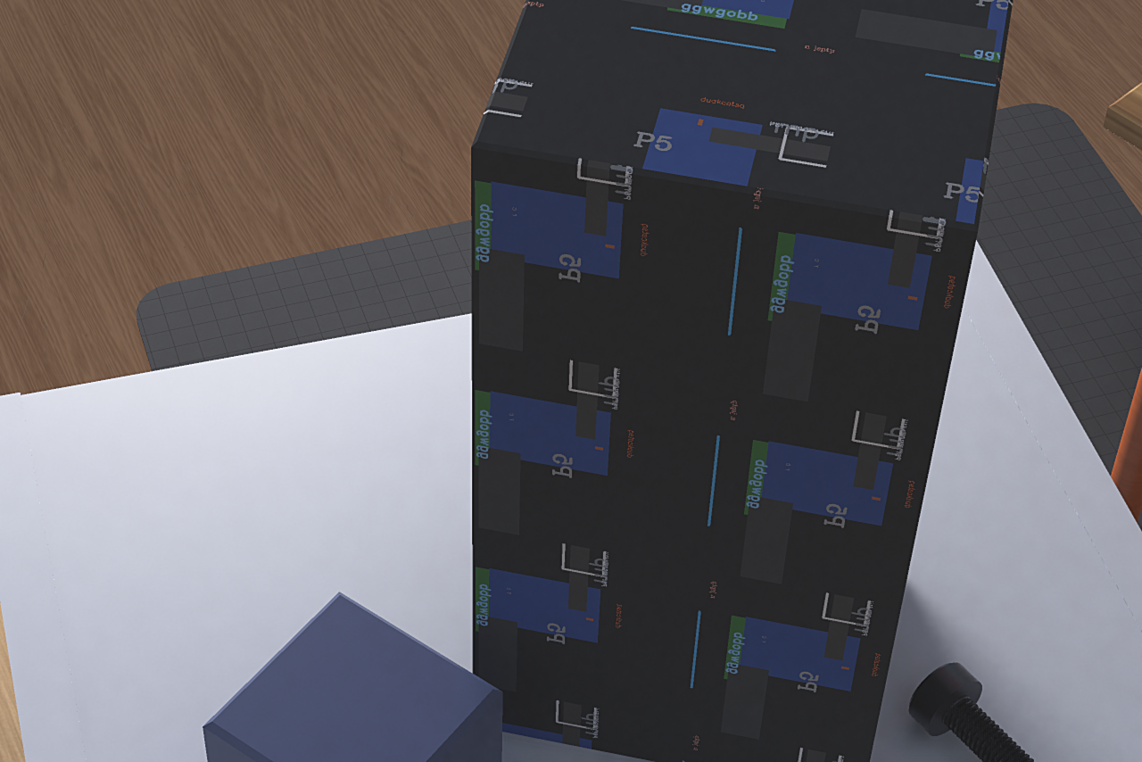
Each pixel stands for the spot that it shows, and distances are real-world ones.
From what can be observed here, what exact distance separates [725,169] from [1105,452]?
1.527 feet

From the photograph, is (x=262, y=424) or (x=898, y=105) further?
(x=262, y=424)

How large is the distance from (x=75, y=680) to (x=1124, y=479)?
0.933ft

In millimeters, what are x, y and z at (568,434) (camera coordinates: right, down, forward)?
(0, 10, 445)

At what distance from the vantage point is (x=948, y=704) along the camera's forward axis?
0.512 metres

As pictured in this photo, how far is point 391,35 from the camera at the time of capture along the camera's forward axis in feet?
7.754

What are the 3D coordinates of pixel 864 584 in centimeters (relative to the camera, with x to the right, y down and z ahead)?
(5.4, 3.8, 45.7)

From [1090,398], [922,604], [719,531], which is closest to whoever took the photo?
[719,531]

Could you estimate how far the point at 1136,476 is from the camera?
0.648 meters

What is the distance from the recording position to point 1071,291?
88.4cm

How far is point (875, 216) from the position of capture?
0.391 meters

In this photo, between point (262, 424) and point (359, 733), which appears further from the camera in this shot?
point (262, 424)

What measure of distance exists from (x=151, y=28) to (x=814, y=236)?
2.037 m

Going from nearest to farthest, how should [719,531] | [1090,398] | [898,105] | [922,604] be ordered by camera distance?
1. [898,105]
2. [719,531]
3. [922,604]
4. [1090,398]

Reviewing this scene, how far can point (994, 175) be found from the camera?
3.035 feet

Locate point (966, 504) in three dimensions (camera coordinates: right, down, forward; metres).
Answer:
(0.091, 0.028, 0.564)

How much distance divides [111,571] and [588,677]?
11.7 cm

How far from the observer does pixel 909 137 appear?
403 millimetres

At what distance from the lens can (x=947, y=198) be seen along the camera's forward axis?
393mm

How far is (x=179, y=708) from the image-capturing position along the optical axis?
519 mm

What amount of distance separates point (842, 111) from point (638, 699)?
0.145m

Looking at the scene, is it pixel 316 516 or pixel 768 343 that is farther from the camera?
pixel 316 516
